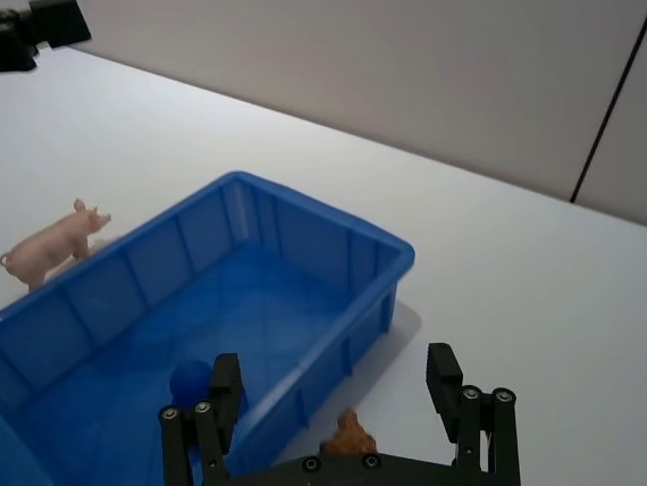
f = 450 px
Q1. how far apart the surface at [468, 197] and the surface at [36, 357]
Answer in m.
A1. Roughly 0.401 meters.

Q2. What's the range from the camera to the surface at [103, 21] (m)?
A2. Roughly 0.755 meters.

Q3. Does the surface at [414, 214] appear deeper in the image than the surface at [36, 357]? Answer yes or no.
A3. Yes.

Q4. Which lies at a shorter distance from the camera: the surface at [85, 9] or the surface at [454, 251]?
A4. The surface at [454, 251].

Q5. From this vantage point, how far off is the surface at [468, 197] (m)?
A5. Roughly 0.465 meters.

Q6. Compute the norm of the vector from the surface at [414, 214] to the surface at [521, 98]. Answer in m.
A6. Roughly 0.151 meters.

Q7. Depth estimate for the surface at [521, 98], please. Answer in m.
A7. Roughly 0.433 meters.

